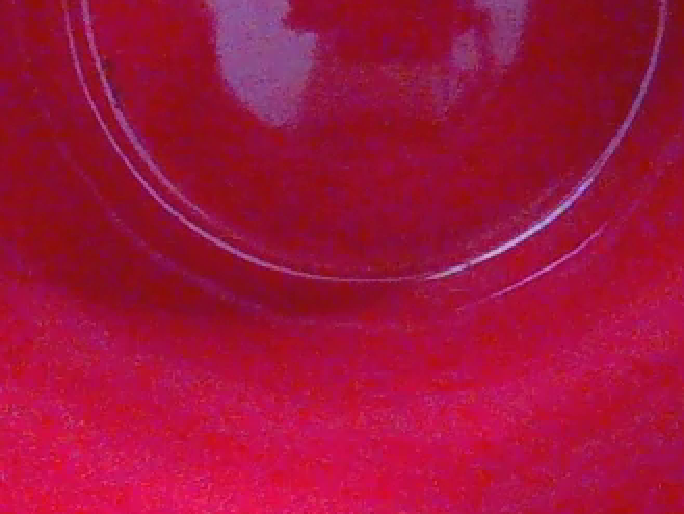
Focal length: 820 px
### What's the length of the vector from the spot at pixel (329,175) to the spot at pixel (142,90)? [cm] Just the number.
2.6

### How far does the spot at pixel (612,26) sit from the spot at pixel (152,61)? [cm] Just the number.
5.7

### How far is it from the spot at pixel (256,46) over to the spot at pixel (435,263)? [cm] Just the number.
3.5

### Tell me the distance from the viewpoint to the spot at pixel (612,26). [cm] Just the number.
9.6

### Give me the range from the camera to the spot at pixel (435,263). [cm] Just the number.
10.4

### the spot at pixel (256,46) further than 6cm from cam
Reply YES or NO.
YES

### Please tell me the depth of the spot at pixel (329,175) as seen from the camera. [cm] Just the number.
10.5

### Estimate the camera's range to the spot at pixel (152,61). [cm] Just the number.
10.5

